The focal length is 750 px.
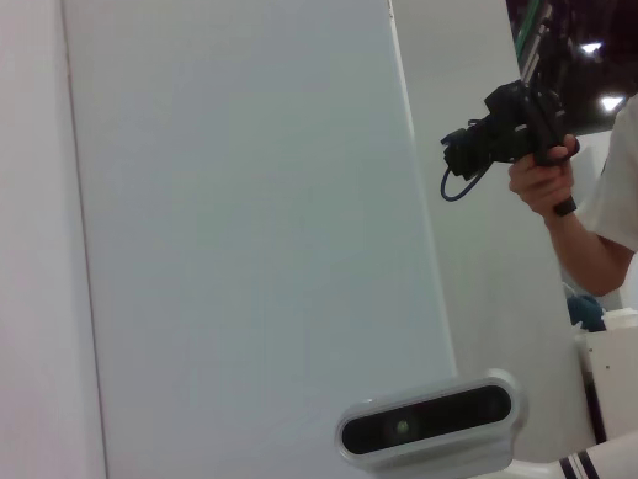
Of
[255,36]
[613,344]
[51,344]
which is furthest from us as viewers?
[613,344]

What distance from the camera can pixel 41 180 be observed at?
80.0 centimetres

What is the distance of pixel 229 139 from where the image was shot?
865mm

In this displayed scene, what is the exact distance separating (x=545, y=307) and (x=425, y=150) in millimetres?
494

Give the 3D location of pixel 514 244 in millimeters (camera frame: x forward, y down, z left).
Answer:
(1887, 12, -490)

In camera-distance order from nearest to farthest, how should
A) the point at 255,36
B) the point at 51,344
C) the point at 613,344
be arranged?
the point at 51,344 → the point at 255,36 → the point at 613,344

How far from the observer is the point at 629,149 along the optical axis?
1.099 metres

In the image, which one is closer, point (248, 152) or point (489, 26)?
point (248, 152)

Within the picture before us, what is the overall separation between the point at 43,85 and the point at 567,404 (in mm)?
1444

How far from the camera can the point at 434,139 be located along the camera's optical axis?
6.370 feet

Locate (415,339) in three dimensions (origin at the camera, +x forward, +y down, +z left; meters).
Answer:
(0.814, 0.108, -0.105)

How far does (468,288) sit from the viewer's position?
188.4 cm

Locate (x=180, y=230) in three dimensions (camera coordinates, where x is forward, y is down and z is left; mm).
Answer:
(861, -10, 159)

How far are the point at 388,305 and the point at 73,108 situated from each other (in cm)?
44.0

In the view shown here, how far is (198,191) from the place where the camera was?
863 mm

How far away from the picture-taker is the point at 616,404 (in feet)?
5.717

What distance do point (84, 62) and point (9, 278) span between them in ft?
1.030

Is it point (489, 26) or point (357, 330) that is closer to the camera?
point (357, 330)

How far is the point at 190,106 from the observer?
0.876 metres

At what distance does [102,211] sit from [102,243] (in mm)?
38

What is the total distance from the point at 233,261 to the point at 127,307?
0.133 meters

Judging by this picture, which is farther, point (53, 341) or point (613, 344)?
point (613, 344)

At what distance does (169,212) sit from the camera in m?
0.865
